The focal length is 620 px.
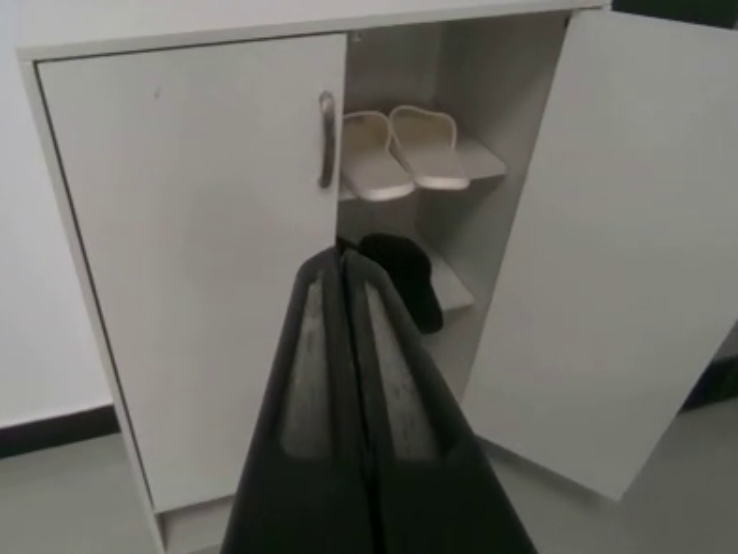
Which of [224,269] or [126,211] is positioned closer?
[126,211]

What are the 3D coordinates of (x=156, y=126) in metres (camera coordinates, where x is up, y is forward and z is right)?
(0.114, 0.453, -0.161)

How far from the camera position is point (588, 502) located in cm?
102.6

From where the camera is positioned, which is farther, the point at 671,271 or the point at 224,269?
the point at 671,271

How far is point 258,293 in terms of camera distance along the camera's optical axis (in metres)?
0.60

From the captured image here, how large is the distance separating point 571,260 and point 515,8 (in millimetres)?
279

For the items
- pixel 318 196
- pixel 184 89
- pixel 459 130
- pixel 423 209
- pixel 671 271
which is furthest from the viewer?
pixel 423 209

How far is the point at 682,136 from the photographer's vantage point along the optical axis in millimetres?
584

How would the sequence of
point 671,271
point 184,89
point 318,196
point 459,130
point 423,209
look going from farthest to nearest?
point 423,209
point 459,130
point 671,271
point 318,196
point 184,89

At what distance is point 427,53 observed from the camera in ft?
2.69

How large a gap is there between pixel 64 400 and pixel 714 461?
1.09 meters

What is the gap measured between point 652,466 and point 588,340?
493 millimetres

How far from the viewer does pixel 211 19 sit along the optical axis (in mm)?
443

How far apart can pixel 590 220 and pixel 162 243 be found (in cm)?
42.7

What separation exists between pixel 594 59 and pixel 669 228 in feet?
0.58

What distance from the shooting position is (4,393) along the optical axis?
0.87 meters

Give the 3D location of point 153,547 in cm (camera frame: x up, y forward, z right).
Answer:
(-39.8, 85.9, -31.7)

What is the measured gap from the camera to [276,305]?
0.61 metres

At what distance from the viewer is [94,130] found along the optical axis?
17.03 inches

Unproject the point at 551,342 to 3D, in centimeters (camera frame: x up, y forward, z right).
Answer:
(-7.9, 76.0, 21.2)

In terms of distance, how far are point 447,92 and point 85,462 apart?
2.583ft

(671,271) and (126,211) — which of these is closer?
(126,211)

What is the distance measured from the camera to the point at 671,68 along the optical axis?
1.837 feet
